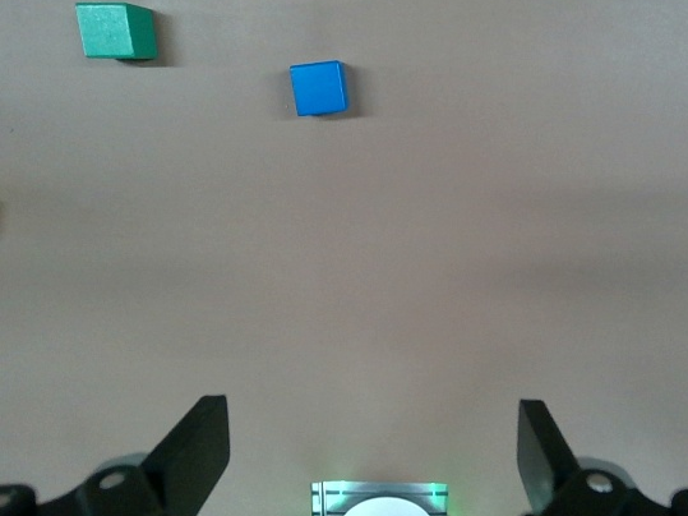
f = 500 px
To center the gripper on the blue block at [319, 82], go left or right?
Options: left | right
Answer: left
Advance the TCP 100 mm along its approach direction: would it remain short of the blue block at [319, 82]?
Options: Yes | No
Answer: Yes
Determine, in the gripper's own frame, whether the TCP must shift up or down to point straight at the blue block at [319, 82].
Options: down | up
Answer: up
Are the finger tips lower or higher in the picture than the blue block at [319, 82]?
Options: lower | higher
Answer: lower
